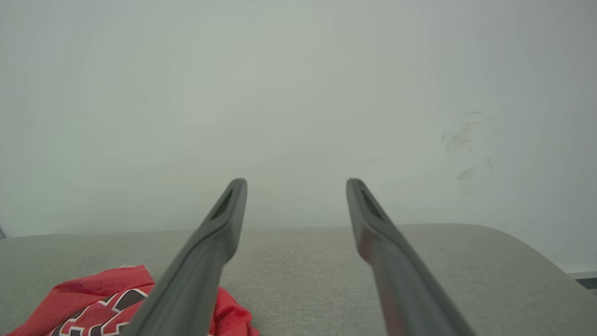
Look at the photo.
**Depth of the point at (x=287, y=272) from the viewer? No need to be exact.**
About 33 centimetres.

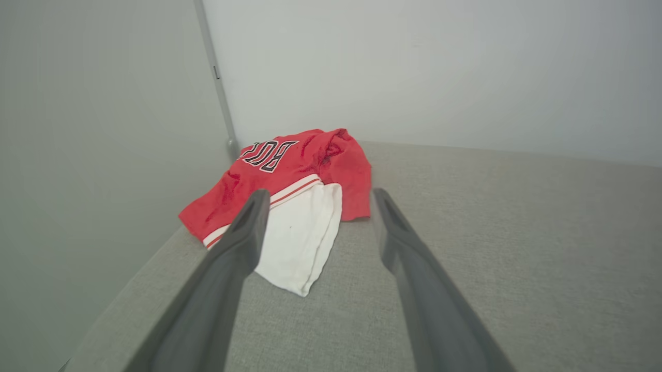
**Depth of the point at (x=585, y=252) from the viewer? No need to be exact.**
About 24 centimetres.

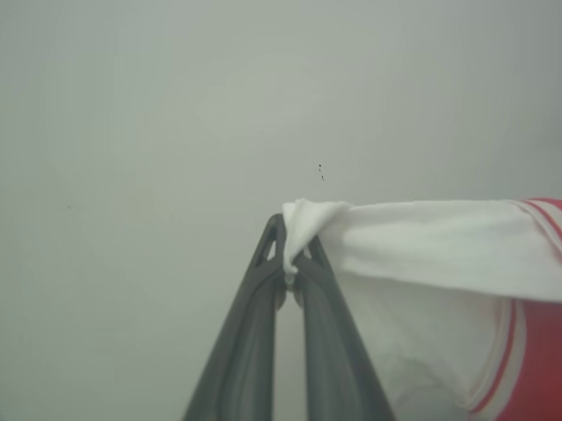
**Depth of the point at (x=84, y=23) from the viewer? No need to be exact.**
About 40 centimetres.

